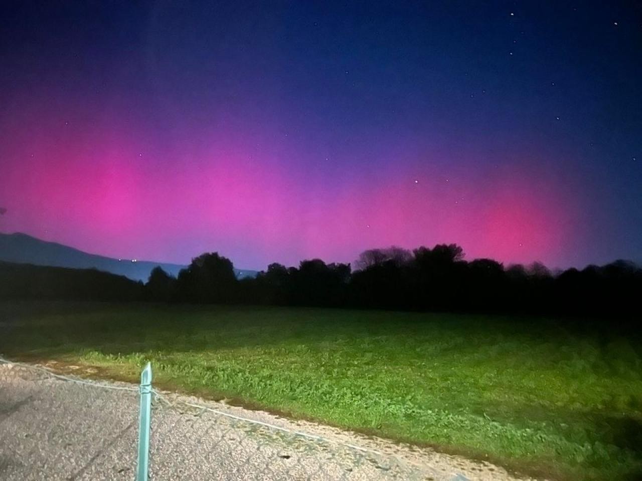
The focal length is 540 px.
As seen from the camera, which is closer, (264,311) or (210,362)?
(210,362)

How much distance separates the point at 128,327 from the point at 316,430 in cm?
1416

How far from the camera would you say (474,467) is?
19.6 feet

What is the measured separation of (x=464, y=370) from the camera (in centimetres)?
1254

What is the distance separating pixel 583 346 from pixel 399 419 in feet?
42.8

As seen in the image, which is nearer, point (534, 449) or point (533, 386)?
point (534, 449)

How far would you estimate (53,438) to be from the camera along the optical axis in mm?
6020

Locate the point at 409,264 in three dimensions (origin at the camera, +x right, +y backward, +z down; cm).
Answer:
(726, -4441, 201)

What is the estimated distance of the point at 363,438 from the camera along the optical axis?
6738 mm

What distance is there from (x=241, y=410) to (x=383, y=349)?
26.9 ft

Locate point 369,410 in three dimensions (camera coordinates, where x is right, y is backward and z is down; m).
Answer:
(0.71, -7.85, 2.48)

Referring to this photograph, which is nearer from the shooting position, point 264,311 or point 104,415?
point 104,415

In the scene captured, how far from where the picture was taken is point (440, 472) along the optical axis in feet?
18.7

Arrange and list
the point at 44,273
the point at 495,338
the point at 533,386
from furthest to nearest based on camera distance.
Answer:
the point at 44,273, the point at 495,338, the point at 533,386

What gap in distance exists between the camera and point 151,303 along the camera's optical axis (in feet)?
113

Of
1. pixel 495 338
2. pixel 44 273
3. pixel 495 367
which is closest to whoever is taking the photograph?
pixel 495 367

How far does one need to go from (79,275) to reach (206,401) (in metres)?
38.7

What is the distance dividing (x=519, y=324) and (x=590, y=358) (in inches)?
379

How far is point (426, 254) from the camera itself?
145 ft

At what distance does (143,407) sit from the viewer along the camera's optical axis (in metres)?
4.11

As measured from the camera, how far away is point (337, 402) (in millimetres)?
8242

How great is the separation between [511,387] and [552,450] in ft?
13.9

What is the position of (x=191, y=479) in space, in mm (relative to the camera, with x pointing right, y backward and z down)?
(-1240, -5148, 2285)
